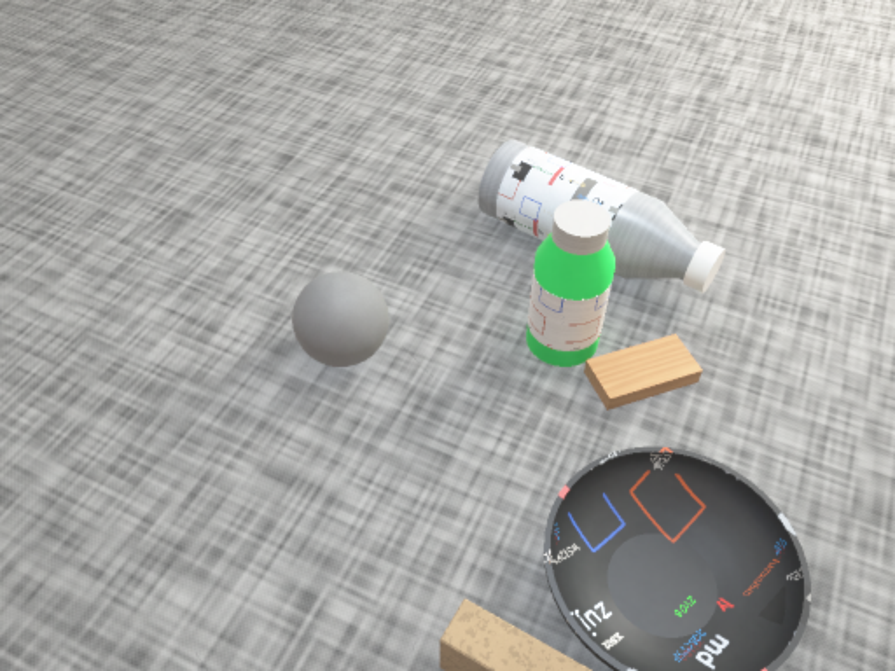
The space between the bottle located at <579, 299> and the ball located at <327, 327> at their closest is 8.4cm.
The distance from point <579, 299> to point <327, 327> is 14.0cm.
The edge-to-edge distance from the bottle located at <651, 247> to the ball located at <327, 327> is 11.4cm.
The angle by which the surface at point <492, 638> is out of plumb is 90°.
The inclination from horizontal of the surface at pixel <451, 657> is 89°.
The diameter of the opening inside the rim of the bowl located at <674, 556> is 11.5cm.
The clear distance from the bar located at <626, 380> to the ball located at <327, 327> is 11.9cm.
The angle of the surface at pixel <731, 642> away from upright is 61°.
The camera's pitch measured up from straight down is 41°.
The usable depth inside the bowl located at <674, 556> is 2.9cm.
